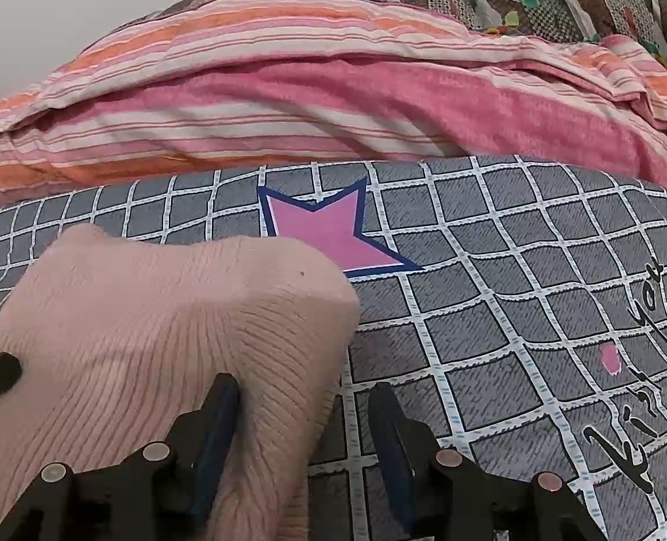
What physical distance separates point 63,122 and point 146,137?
0.442 ft

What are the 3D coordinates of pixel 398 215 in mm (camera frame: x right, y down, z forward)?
(47, -40, 254)

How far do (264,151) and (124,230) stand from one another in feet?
0.470

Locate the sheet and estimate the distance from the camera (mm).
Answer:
(527, 345), 158 mm

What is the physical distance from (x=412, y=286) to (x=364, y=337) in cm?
4.9

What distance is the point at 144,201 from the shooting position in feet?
0.911

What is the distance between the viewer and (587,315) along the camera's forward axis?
0.175 meters

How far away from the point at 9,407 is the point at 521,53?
0.452 meters

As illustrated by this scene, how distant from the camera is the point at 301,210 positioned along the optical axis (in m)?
0.255

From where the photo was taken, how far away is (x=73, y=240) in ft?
0.677

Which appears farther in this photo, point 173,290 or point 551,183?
point 551,183

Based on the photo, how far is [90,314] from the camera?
0.142 meters

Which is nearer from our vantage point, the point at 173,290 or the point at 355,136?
the point at 173,290

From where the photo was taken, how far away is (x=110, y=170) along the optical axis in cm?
31.5

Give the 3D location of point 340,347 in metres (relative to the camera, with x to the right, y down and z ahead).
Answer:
(0.003, 0.028, 0.126)

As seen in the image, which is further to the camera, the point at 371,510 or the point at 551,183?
the point at 551,183

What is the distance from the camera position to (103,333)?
0.130 metres

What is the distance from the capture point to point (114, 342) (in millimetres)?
124
